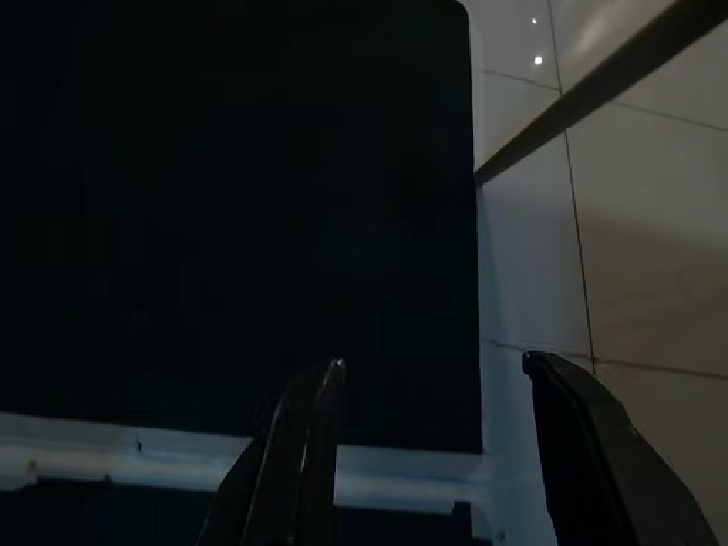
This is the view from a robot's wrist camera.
Tell me the distance from the viewpoint to the point at (627, 333). Report lengths in inches. Answer in a sentence.
=> The z-distance from the camera to the point at (627, 333) is 36.1 in.
Which is farther away in this picture, the point at (570, 225) or the point at (292, 505)? Answer in a sentence.
=> Between the point at (570, 225) and the point at (292, 505), the greater distance from the camera belongs to the point at (570, 225).
Tell me the distance from the viewpoint to the point at (602, 414). Report lengths in inches. Answer in a sentence.
=> Measured from the camera, the point at (602, 414) is 3.3 in away.
Work out how far the point at (330, 387) is from the camera's viewpoint. Report lengths in inches. Answer in a sentence.
=> Looking through the camera, the point at (330, 387) is about 3.9 in away.
Work out which of the point at (152, 450) and the point at (623, 467) is closer to the camera. Answer in a sentence.
=> For the point at (152, 450) versus the point at (623, 467), closer to the camera is the point at (623, 467).
need distance the point at (627, 333) to the point at (570, 225)
Report lengths in inches. Answer in a sentence.
=> From the point at (627, 333) to the point at (570, 225) it is 8.3 in.
